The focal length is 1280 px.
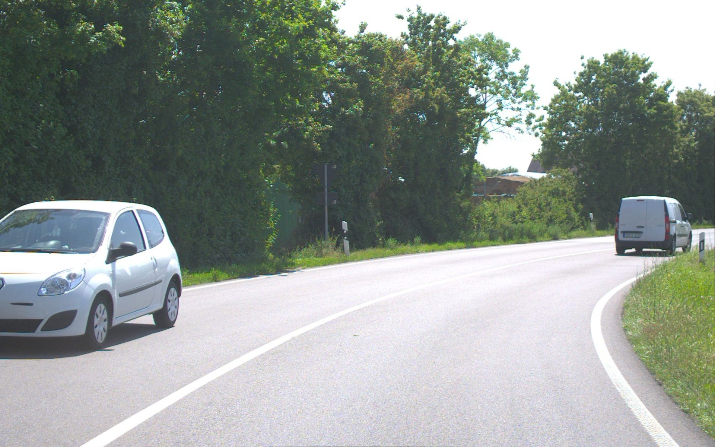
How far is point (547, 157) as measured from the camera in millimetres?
63704

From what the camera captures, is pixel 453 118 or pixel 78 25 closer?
pixel 78 25

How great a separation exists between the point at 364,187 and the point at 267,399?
94.1 ft

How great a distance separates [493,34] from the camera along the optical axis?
159 feet

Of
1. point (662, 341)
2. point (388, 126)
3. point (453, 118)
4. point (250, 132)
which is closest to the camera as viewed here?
point (662, 341)

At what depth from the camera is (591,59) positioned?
63.1 m

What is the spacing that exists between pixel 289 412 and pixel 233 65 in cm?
1942

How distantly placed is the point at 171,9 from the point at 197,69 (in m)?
2.19

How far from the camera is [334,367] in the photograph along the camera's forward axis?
12.0 m

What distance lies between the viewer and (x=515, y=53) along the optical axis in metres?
48.9

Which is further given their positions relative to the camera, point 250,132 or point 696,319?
point 250,132

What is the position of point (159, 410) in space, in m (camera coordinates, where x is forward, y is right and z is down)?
(9.17, -1.41, 1.37)

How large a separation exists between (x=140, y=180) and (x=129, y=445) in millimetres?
17644

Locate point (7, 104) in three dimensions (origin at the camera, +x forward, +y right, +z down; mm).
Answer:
(20393, -5555, -1824)

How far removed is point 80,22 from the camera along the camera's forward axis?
23994mm

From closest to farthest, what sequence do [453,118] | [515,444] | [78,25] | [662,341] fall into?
[515,444]
[662,341]
[78,25]
[453,118]

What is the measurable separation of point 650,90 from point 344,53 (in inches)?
1317

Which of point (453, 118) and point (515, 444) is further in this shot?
point (453, 118)

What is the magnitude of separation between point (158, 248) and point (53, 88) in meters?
8.57

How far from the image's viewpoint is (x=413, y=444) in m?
8.23

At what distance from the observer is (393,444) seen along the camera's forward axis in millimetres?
8152

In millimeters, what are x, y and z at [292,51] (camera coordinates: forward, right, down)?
(28282, -1381, -3687)

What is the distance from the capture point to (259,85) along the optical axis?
1082 inches
